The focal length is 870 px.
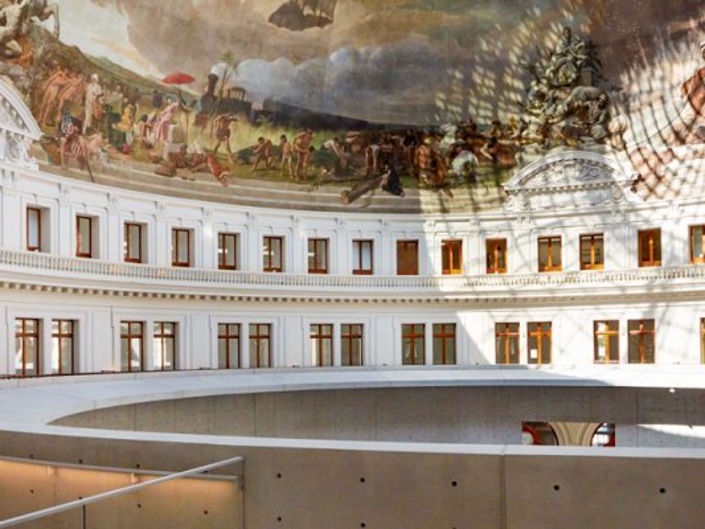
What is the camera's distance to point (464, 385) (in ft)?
106

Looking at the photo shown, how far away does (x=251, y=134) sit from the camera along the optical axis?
42.1 meters

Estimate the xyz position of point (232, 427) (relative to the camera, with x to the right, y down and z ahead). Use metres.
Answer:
(-3.71, 5.03, 26.89)

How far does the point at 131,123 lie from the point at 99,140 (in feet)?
5.82

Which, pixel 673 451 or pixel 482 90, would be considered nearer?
pixel 673 451

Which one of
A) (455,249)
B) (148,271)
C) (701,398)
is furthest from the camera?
(455,249)

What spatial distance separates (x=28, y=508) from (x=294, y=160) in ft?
114

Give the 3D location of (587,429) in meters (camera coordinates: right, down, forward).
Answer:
(11.17, 7.81, 41.56)

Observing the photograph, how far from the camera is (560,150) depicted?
42.9 m

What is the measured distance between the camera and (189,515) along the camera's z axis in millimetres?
8573

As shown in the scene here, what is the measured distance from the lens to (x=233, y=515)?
8.65 metres

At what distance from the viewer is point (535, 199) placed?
143ft

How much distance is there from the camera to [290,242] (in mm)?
43194

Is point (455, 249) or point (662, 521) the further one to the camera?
point (455, 249)

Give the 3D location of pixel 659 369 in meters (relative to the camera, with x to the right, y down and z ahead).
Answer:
(12.56, 4.30, 35.89)

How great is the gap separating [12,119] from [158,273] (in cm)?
891

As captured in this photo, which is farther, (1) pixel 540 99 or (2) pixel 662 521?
(1) pixel 540 99

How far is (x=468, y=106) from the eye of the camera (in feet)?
145

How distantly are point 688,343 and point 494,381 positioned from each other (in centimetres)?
1169

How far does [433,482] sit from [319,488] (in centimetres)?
112

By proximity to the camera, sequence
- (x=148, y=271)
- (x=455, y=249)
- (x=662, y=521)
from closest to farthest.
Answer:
(x=662, y=521)
(x=148, y=271)
(x=455, y=249)

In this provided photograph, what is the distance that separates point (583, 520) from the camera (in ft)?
25.9

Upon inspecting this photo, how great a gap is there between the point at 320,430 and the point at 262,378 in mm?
2982
